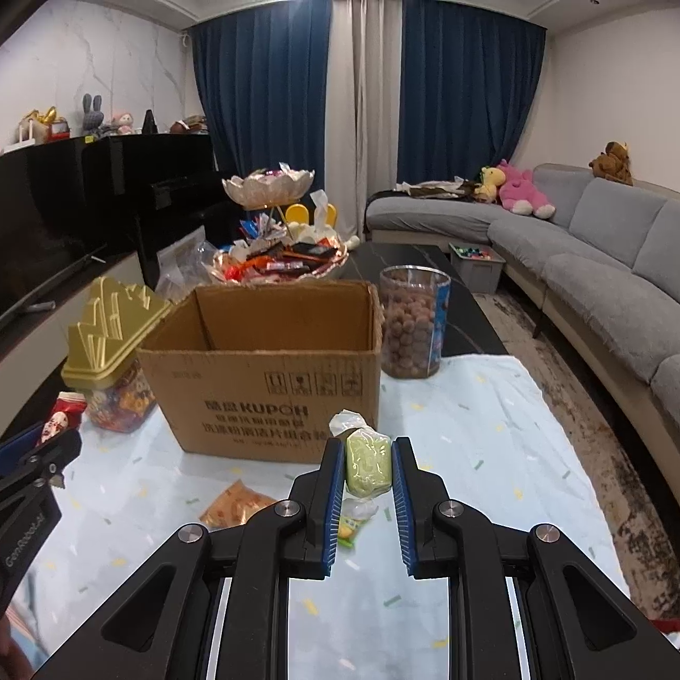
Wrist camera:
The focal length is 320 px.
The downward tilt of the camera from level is 31 degrees.
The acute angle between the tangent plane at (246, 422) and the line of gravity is 2 degrees.
